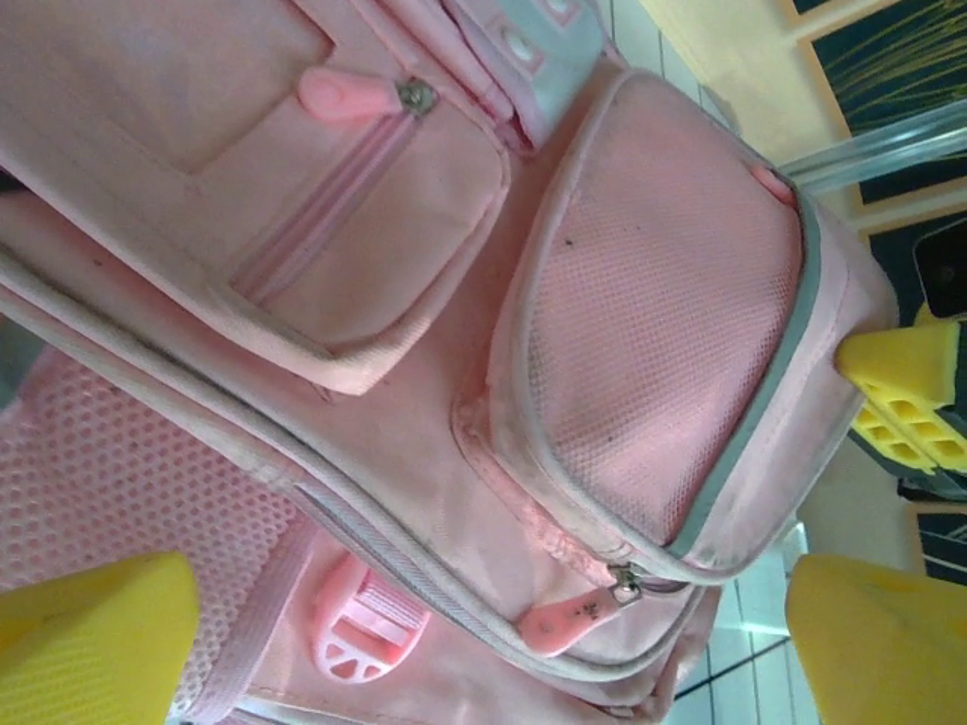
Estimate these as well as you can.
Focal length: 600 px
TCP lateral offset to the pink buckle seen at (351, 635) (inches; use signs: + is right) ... -1.5
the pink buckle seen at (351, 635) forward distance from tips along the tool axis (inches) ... 1.8
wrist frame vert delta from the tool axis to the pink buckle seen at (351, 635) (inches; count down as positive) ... 2.7
